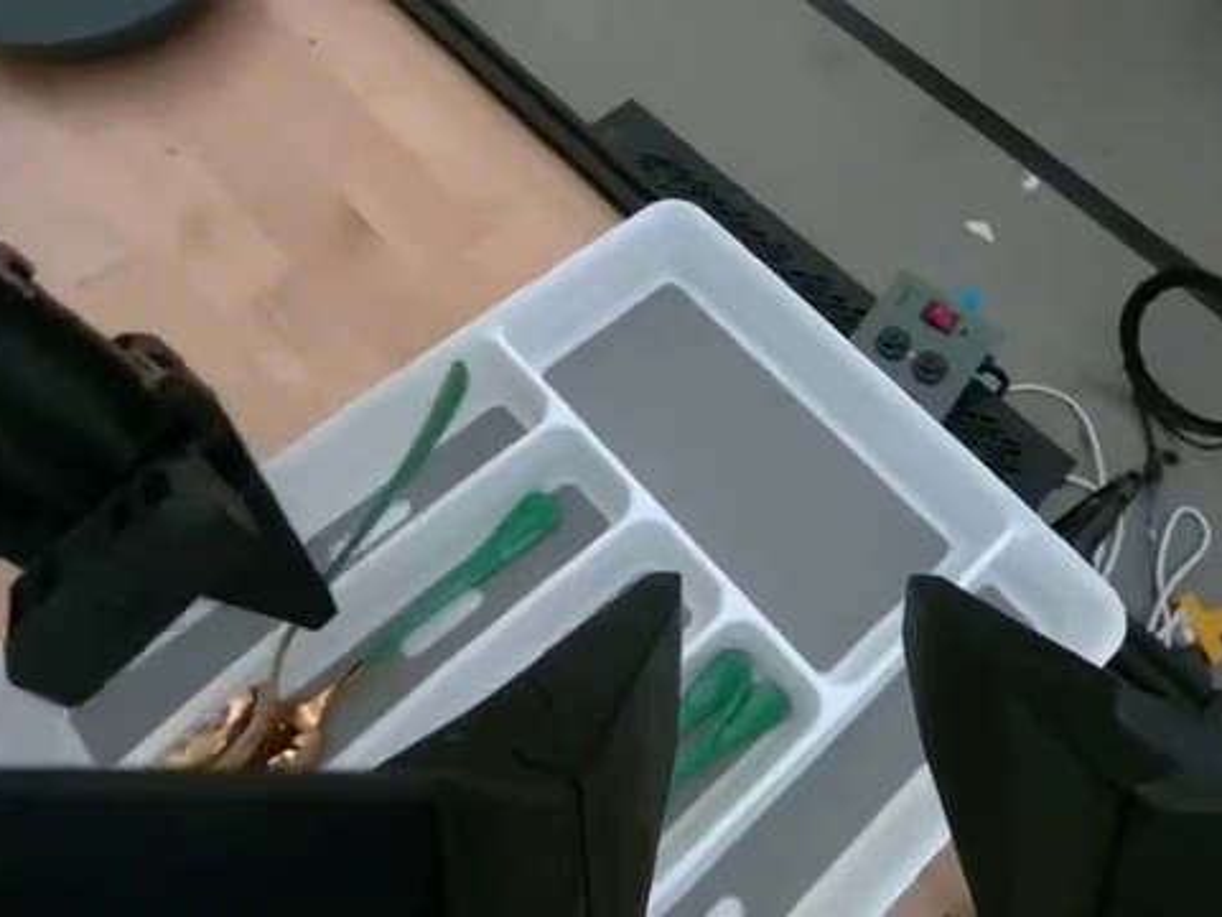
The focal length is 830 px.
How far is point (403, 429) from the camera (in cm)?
39.3
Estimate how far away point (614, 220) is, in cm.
47.7
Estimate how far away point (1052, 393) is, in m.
1.447
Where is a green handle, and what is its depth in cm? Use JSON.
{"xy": [530, 520], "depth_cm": 39.3}
